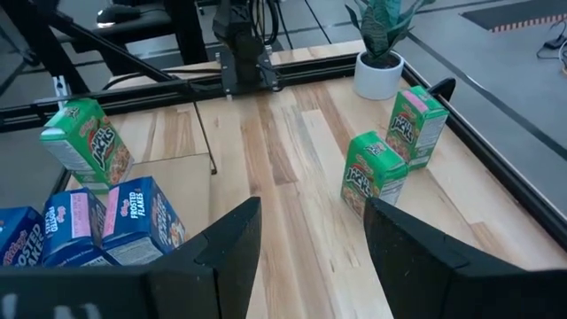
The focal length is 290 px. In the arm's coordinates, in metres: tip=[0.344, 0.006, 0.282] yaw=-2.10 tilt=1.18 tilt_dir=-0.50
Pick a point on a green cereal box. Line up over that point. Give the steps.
Green cereal box: at (80, 137)
Going straight down, the gripper lands: below the picture
Offset right in the picture: about -0.302 m
Offset up in the picture: about 0.235 m
Picture right, in the arm's axes = (cos(yaw), sin(yaw)) = (cos(-2.10), sin(-2.10)) = (-0.505, -0.863)
Picture up, in the arm's axes = (-sin(yaw), cos(yaw)) = (0.863, -0.505)
Move = offset right * picture right + offset up * picture up = -0.302 * (-0.505, -0.863) + 0.235 * (0.863, -0.505) = (0.355, 0.142) m
Goal = tip + move = (0.344, 0.006) + (0.355, 0.142) = (0.699, 0.148) m
Distance to move = sqrt(0.355^2 + 0.142^2) = 0.382 m
Already lined up (within 0.02 m)? 0.382 >= 0.02, so no
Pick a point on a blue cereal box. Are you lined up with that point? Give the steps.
Blue cereal box: at (144, 229)
Going straight down, the gripper lands: below the picture
Offset right in the picture: about -0.144 m
Offset up in the picture: about 0.073 m
Picture right, in the arm's axes = (cos(yaw), sin(yaw)) = (cos(-2.10), sin(-2.10)) = (-0.505, -0.863)
Picture up, in the arm's axes = (-sin(yaw), cos(yaw)) = (0.863, -0.505)
Move = offset right * picture right + offset up * picture up = -0.144 * (-0.505, -0.863) + 0.073 * (0.863, -0.505) = (0.136, 0.087) m
Goal = tip + move = (0.344, 0.006) + (0.136, 0.087) = (0.480, 0.093) m
Distance to move = sqrt(0.136^2 + 0.087^2) = 0.161 m
Lined up (within 0.02 m)? 0.161 >= 0.02, so no
